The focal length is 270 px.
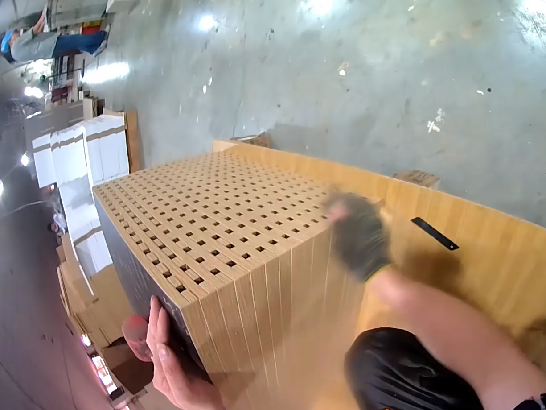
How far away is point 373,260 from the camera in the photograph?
0.37 m

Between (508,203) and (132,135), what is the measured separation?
84.11 inches

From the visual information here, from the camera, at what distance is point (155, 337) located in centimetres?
26.6

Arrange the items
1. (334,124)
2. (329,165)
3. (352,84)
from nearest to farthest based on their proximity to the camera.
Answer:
1. (329,165)
2. (352,84)
3. (334,124)

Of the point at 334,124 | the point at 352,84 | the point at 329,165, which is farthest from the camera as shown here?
the point at 334,124

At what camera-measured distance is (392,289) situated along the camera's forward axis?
325 millimetres

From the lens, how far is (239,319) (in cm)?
29.0

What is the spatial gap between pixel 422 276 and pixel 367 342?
209 mm

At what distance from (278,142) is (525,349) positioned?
0.86 meters

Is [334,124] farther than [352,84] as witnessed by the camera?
Yes

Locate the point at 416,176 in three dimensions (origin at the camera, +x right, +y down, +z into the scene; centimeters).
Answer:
(28.7, -6.2, 49.7)

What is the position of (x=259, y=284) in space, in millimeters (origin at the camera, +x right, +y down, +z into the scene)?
(-17, 87, 298)

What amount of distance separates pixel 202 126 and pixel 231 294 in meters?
1.00

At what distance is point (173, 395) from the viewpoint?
23.0cm

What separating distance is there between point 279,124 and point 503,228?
668mm

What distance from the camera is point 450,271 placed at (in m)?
0.42

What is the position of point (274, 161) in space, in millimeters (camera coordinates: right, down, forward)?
(3, -108, 680)

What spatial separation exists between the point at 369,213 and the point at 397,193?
130mm

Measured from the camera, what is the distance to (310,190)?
1.697ft

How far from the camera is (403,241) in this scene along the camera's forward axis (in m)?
0.48

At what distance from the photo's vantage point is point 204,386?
9.81 inches
